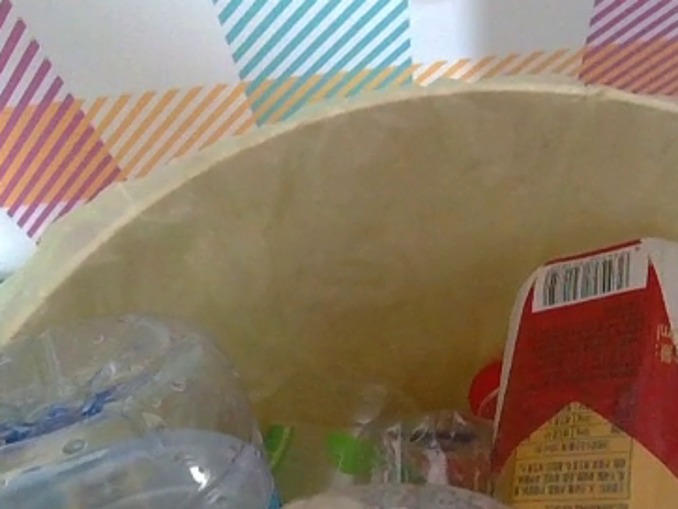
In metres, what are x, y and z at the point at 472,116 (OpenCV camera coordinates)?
(0.036, -0.037, 0.196)

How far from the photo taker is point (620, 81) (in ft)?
1.271

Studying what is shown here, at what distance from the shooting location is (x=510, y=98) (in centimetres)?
19.0

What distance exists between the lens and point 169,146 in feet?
1.399

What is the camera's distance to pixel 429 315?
282 millimetres

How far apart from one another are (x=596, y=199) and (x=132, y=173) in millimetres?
313

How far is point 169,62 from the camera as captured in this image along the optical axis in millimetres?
369

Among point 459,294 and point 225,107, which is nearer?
point 459,294

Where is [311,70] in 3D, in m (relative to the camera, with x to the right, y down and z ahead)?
(-0.013, -0.093, 0.375)

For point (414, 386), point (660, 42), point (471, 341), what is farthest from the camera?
point (660, 42)

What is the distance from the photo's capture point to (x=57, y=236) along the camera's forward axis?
183 mm

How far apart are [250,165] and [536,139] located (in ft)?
0.254

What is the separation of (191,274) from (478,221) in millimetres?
90

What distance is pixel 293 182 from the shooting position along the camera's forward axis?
20.5 cm

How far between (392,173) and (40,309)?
100 mm

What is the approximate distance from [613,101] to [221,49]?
0.227 m

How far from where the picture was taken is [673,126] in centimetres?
18.0

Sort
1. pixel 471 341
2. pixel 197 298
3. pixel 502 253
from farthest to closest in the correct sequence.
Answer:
pixel 471 341
pixel 502 253
pixel 197 298

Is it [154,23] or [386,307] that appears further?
[154,23]

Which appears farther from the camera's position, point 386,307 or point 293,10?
point 293,10

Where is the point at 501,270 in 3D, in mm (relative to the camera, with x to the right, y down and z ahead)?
(56, 6, 253)

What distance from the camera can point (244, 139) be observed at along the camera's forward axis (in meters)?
0.192

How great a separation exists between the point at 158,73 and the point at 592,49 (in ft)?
0.720
